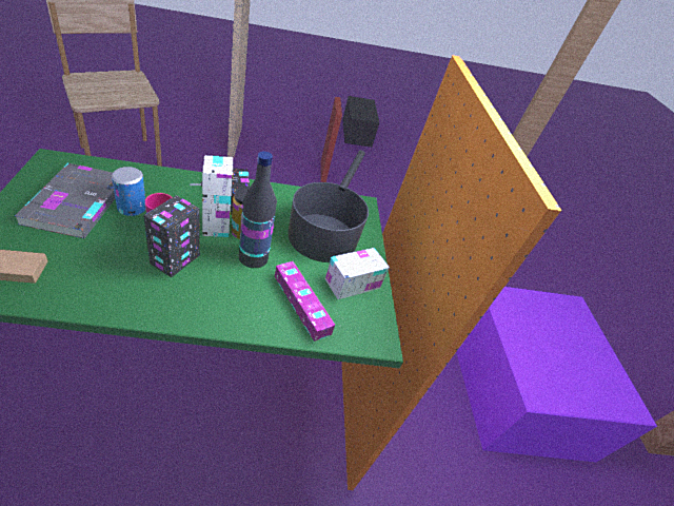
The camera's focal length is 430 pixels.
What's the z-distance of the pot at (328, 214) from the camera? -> approx. 1.250 m
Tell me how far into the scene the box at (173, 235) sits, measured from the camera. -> approx. 0.894 m
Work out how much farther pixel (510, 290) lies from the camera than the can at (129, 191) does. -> approx. 0.896 m
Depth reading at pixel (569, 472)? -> approx. 1.748 m
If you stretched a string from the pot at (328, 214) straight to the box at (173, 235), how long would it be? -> approx. 0.488 m
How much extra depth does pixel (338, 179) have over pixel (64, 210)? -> approx. 1.865 m
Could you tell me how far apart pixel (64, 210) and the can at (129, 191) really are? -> approx. 0.168 m
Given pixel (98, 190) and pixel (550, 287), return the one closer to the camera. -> pixel (98, 190)
